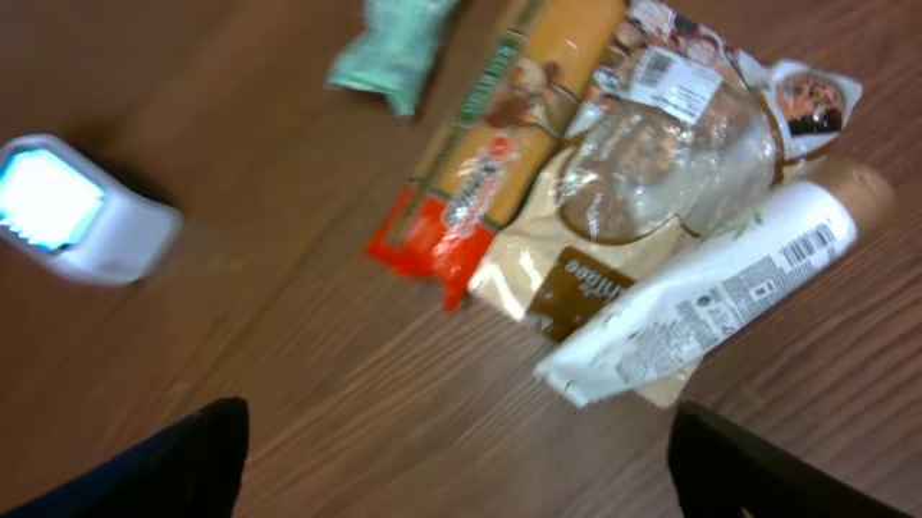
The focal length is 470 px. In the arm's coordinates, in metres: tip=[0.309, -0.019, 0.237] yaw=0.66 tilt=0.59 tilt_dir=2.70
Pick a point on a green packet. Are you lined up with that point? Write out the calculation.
Green packet: pixel (385, 62)
Where the gripper would land: (558, 340)
Offset right in the picture ≈ -0.132 m
Offset up in the picture ≈ 0.215 m
Picture right, in the arm's axes = (cos(yaw), sin(yaw)) = (cos(0.66), sin(0.66)) = (0.790, 0.613)
Picture up, in the arm's axes = (-sin(yaw), cos(yaw)) = (-0.613, 0.790)
Move = offset right * picture right + offset up * picture up = -0.132 * (0.790, 0.613) + 0.215 * (-0.613, 0.790) = (-0.236, 0.089) m
Target = tip + move = (0.309, -0.019) + (-0.236, 0.089) = (0.073, 0.070) m
Length of the move = sqrt((-0.236)^2 + 0.089^2) = 0.252 m
Lined up (within 0.02 m)? 0.252 >= 0.02, so no
